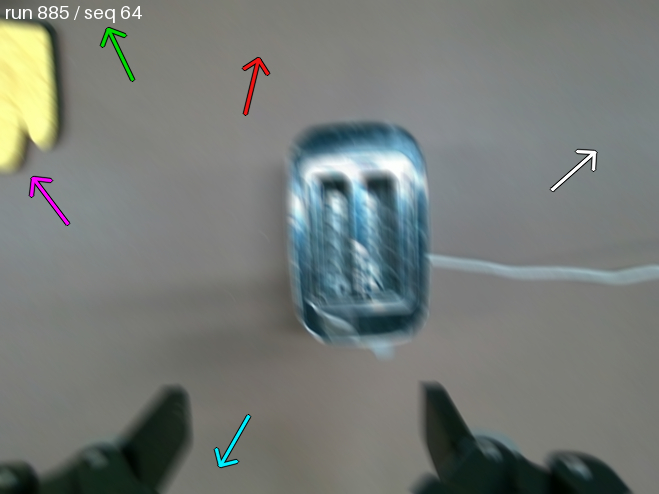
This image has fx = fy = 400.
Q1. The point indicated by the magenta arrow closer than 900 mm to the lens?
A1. Yes.

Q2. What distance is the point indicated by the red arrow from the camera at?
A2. 607 mm.

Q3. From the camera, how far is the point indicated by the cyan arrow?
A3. 665 mm.

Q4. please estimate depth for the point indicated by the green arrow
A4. 606 mm.

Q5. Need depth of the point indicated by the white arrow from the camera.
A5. 611 mm.

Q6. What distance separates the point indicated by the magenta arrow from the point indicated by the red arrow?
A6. 404 mm.

